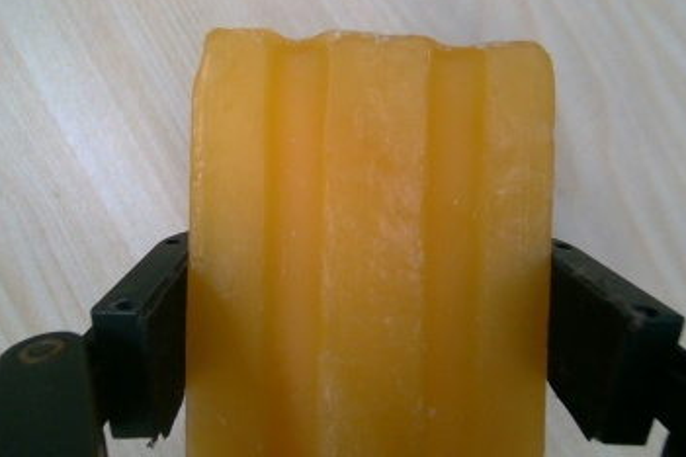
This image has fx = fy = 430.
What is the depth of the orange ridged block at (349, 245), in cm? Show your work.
Actual size ≈ 6.7 cm
Endpoints: (190, 242), (550, 250)
Size in pixels = √((550 - 190)² + (250 - 242)²) = 360 px
Distance from the camera = focal length × actual size / size in pixels = 430 × 6.7 / 360 = 8.0 cm
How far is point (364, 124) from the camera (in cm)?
7.6
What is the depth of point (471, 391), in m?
0.08
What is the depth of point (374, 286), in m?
0.08
